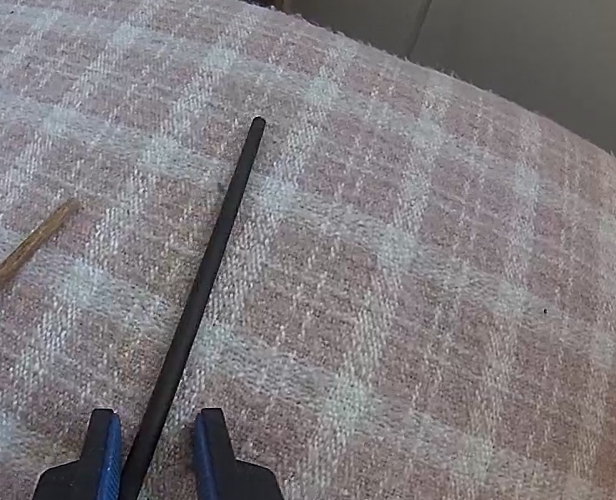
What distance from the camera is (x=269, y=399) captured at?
0.123 m

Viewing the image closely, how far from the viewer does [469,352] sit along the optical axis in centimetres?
13.8

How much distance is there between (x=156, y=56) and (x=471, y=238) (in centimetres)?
12.4

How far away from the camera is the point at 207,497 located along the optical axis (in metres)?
0.087

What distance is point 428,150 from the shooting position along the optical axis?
169 millimetres

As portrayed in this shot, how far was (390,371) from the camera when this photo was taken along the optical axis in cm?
13.2

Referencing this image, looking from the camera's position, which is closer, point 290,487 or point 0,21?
point 290,487

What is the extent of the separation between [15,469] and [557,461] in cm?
14.8

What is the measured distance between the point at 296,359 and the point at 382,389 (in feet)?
0.079

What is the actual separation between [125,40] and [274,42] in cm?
5.6

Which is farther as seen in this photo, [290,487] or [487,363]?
[487,363]

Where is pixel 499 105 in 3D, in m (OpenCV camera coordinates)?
(0.078, -0.056, 0.188)

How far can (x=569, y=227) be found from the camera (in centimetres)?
16.6

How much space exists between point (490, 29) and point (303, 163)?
0.825 ft

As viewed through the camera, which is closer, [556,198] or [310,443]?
[310,443]

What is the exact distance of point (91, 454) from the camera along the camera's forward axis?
0.088m

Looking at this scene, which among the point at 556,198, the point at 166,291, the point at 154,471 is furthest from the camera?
the point at 556,198

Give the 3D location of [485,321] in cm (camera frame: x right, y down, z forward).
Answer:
(5.3, 1.9, 14.4)

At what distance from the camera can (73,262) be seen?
0.132m

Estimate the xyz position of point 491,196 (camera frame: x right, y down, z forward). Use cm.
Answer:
(6.3, -1.8, 16.5)

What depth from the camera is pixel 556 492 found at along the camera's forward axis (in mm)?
124

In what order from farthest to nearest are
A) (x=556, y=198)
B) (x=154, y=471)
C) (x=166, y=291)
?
(x=556, y=198) > (x=166, y=291) > (x=154, y=471)

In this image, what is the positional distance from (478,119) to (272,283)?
0.103m
